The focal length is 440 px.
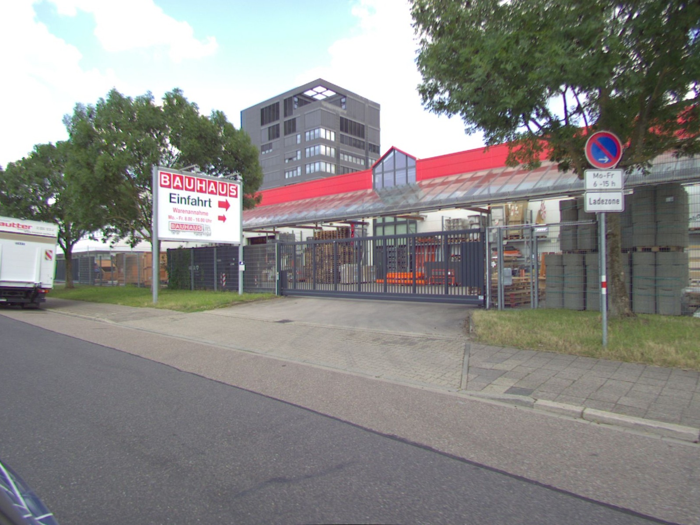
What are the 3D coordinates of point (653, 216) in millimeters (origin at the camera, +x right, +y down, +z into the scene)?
(7439, -1093, 10604)

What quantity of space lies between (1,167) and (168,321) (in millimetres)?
24853

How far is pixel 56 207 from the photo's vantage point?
33446 millimetres

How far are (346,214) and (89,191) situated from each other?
50.8 ft

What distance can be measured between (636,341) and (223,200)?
689 inches

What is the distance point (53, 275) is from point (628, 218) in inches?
852

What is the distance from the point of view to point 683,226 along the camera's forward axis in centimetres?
1032

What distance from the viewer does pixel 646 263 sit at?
35.5 feet

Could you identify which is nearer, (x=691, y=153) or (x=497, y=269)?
(x=691, y=153)

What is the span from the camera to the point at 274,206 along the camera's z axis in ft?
142

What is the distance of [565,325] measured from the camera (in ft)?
28.2

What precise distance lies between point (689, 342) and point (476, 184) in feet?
68.1

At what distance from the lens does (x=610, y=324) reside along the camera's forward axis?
8.30 meters

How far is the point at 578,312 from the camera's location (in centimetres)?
1069

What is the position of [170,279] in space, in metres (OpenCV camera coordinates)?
(-11.15, 1.04, 27.23)

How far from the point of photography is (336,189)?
37.7 m

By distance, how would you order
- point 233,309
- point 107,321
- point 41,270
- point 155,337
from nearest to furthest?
1. point 155,337
2. point 107,321
3. point 233,309
4. point 41,270

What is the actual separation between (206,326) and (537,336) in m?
8.67

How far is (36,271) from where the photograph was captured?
18407 mm

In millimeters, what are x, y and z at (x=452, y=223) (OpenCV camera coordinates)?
(6868, -2544, 29035)

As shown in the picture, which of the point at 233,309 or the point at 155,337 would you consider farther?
the point at 233,309

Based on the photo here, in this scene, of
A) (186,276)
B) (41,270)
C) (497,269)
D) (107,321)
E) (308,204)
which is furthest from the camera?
(308,204)

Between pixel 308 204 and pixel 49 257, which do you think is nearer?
pixel 49 257
